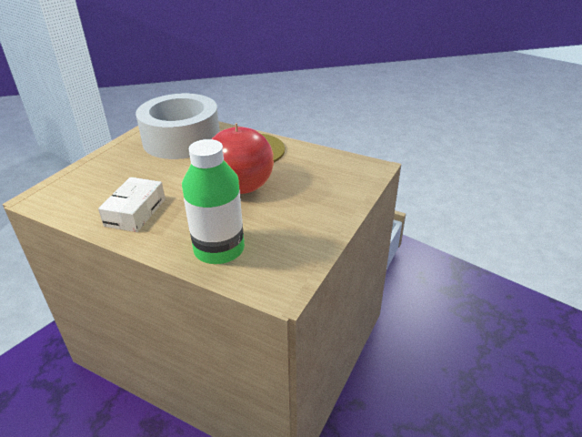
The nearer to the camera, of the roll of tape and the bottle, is the bottle.
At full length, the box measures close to seven centimetres.
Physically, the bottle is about twelve centimetres in length.
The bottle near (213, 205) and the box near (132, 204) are thirteen centimetres apart.
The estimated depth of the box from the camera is fifty-three centimetres.
